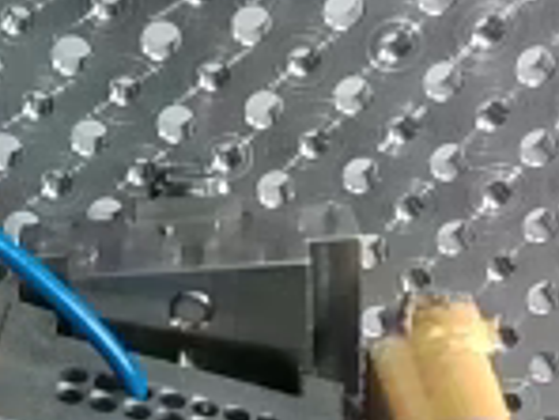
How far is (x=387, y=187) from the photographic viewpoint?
266 mm

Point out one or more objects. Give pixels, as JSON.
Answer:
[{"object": "connector", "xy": [156, 406]}, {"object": "grey metal bracket", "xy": [251, 259]}]

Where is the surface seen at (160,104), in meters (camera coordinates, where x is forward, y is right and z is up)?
(0.251, -0.026, 0.024)

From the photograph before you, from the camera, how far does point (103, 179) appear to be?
257 millimetres

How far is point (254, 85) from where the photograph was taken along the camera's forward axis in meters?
0.25

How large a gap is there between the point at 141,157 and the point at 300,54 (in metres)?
0.04

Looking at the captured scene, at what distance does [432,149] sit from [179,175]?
58 mm

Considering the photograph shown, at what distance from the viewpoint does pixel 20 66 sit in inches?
9.58

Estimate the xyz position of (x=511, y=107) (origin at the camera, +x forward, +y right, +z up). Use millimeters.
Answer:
(261, 52, 23)

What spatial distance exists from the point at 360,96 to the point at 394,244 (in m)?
0.04

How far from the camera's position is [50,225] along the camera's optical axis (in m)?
0.26

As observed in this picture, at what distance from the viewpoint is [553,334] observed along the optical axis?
0.29m

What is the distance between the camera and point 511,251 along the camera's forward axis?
0.28 m

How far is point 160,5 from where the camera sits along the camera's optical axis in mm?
241
